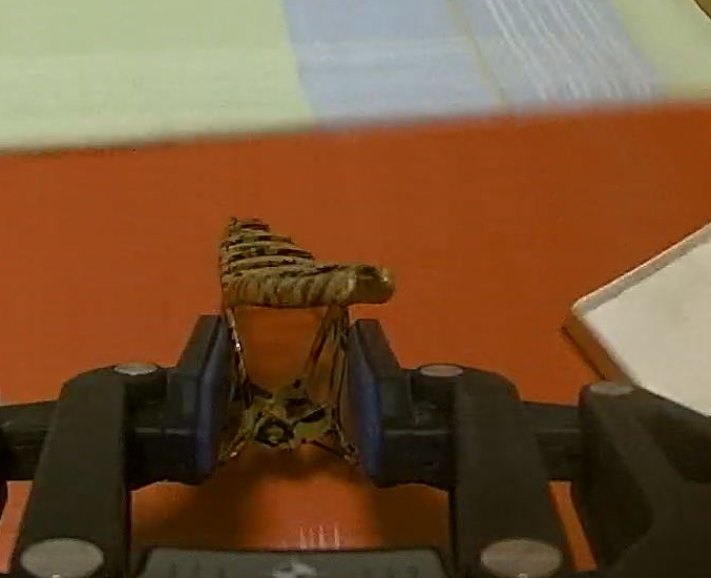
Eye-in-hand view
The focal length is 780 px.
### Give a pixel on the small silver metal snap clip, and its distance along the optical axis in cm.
I can't answer that: there isn't a small silver metal snap clip in the photo.

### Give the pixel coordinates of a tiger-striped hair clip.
[292, 292]

